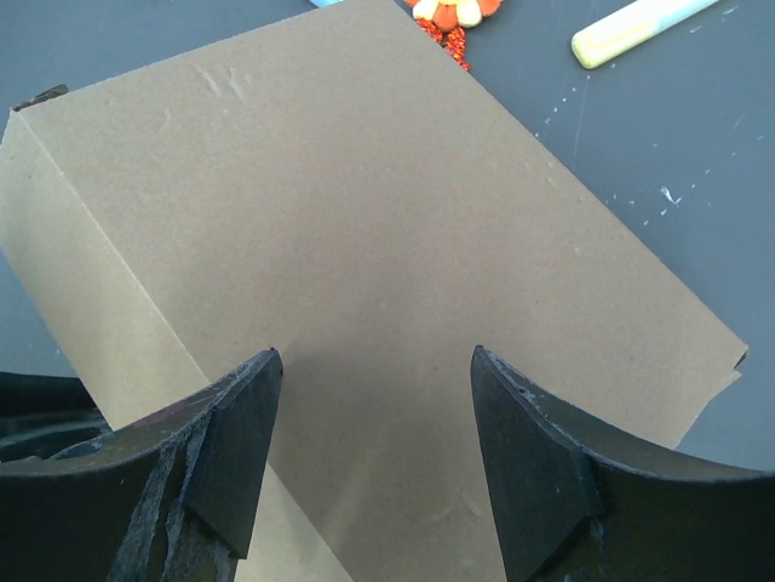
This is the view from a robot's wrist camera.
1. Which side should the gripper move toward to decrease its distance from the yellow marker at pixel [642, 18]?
Right.
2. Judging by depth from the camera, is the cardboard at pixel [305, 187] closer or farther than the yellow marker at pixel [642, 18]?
Closer.
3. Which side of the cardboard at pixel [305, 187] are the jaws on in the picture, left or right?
Right.
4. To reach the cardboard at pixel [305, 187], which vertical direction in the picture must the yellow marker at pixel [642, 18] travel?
Down.
